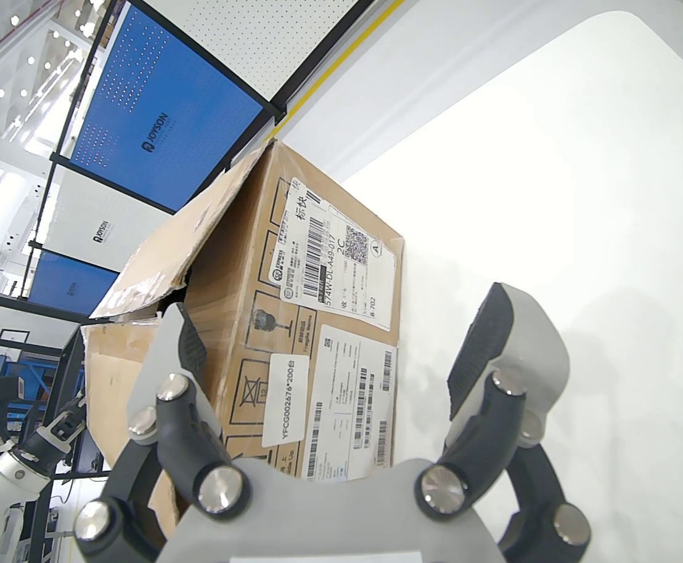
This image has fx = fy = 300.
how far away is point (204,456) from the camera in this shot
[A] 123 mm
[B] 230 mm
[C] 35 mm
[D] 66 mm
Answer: D
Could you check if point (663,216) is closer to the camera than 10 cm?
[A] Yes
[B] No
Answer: B
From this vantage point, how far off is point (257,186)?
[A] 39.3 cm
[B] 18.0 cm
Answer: B
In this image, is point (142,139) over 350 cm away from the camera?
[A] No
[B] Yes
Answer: A
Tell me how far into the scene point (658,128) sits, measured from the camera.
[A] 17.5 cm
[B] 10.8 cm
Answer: A
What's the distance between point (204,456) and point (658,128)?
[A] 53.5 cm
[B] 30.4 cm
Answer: B
